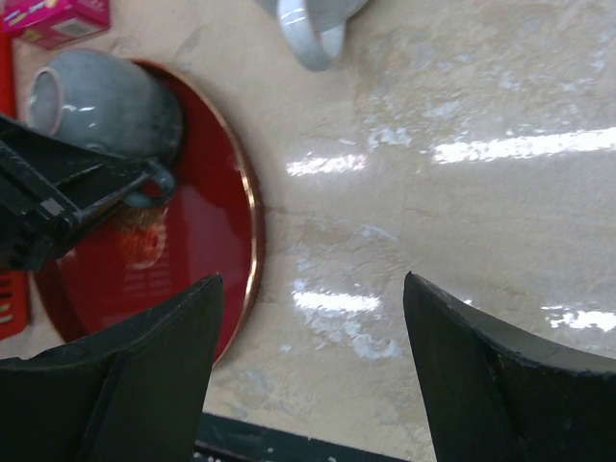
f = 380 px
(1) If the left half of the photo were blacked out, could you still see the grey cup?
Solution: no
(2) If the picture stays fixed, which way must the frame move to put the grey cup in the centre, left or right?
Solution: left
